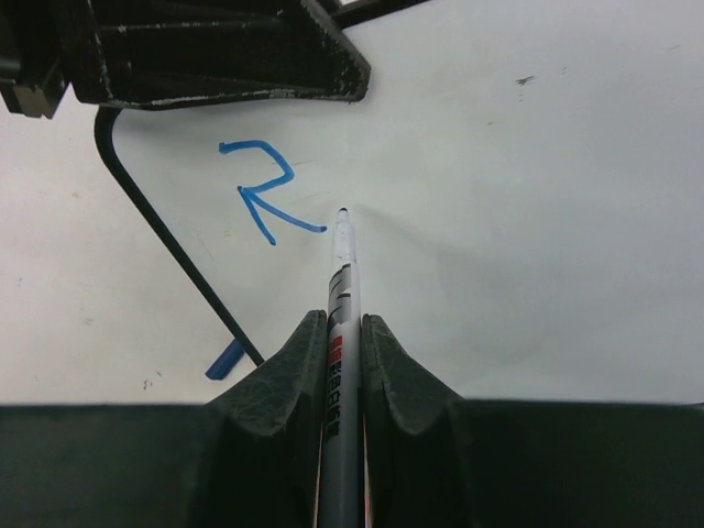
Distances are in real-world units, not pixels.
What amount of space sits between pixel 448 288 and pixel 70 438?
229 millimetres

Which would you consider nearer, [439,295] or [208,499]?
[208,499]

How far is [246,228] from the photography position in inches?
8.27

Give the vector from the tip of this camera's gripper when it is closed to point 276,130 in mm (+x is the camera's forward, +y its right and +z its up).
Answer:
(31, -26, 68)

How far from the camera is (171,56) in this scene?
13.5 cm

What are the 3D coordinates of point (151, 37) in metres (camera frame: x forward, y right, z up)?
(0.129, -0.055, 0.061)

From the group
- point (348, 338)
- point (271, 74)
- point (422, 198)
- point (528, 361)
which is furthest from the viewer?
point (528, 361)

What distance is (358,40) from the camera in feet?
0.504

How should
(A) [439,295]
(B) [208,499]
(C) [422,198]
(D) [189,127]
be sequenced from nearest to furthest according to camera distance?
1. (B) [208,499]
2. (D) [189,127]
3. (C) [422,198]
4. (A) [439,295]

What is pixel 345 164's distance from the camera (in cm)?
19.1

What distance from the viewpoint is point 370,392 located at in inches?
3.43

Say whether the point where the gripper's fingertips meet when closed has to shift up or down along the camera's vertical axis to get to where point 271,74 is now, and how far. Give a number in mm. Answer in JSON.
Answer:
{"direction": "up", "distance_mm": 76}

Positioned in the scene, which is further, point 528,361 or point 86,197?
point 86,197

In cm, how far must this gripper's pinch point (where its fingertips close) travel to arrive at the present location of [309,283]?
9.0

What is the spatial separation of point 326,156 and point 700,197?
0.564 feet

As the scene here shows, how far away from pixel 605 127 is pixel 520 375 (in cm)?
16.8

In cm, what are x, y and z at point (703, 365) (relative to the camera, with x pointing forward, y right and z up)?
(29.8, 22.2, -6.4)

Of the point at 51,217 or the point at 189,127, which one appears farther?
the point at 51,217

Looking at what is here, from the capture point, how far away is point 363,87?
158 millimetres

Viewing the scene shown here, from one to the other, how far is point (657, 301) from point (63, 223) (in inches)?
19.17

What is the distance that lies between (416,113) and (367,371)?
11.2cm

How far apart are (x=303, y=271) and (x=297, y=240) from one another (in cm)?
2.0

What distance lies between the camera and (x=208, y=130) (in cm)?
17.9

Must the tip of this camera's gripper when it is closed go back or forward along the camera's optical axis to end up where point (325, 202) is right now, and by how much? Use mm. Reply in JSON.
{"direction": "forward", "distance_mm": 54}

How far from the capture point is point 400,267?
0.772 ft

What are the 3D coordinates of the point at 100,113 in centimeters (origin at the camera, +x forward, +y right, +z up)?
(16.9, -9.0, 5.4)

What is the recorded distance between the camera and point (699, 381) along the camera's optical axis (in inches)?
12.08
